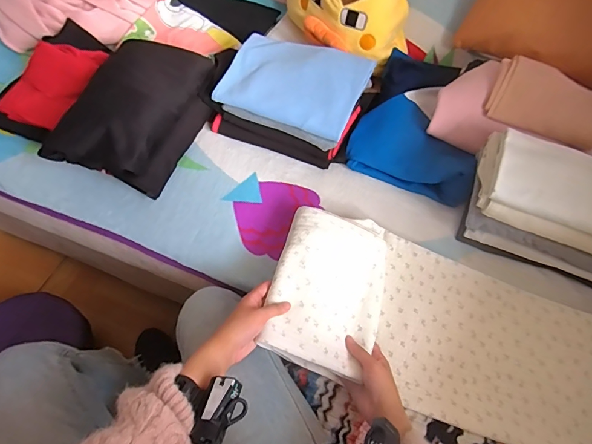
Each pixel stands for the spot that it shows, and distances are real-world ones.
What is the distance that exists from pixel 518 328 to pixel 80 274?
3.446ft

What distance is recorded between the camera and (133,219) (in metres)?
0.714

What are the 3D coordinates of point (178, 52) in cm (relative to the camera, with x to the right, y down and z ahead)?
(-22.0, -31.6, 72.5)

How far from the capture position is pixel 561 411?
558 mm

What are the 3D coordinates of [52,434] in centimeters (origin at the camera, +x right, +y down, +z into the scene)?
(-31.3, 27.2, 50.1)

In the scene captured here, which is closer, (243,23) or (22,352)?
(22,352)

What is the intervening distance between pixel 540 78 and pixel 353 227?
0.439m

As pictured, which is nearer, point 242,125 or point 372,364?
point 372,364

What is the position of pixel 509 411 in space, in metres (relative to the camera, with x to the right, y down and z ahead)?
(0.315, 0.280, 0.567)

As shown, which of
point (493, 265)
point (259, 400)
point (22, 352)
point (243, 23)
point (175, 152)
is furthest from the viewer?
point (243, 23)

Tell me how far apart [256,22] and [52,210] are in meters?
0.653

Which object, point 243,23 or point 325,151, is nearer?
point 325,151

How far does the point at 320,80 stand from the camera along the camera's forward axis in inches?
27.09

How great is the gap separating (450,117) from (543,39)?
0.277 metres

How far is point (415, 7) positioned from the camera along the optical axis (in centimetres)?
88.0

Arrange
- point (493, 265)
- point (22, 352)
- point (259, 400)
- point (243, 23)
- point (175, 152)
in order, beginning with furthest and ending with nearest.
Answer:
point (243, 23) > point (175, 152) > point (493, 265) > point (22, 352) > point (259, 400)

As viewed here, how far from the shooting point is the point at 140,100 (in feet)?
2.158

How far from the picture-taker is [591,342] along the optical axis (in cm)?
58.3

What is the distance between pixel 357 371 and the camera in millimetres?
550

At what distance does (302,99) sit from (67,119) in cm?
40.9

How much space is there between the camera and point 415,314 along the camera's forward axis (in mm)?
621

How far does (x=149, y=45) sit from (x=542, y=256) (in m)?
0.793

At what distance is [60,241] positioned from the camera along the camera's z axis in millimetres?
994
